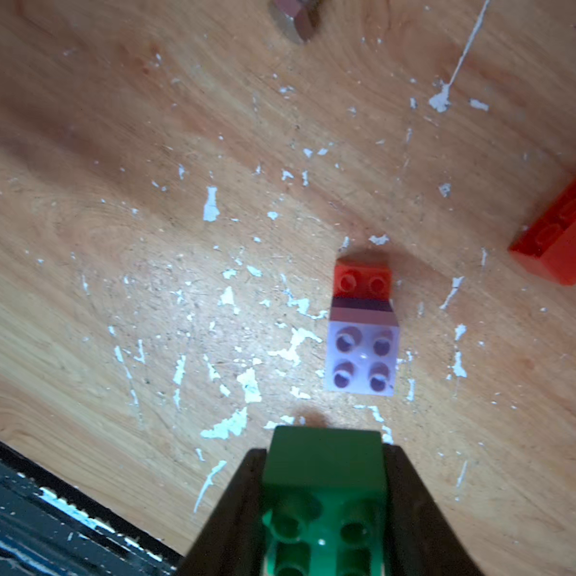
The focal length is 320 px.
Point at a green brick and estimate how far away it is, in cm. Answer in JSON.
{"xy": [323, 483], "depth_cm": 7.0}
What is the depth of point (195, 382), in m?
0.218
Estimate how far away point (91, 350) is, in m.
0.219
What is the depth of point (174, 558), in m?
0.254
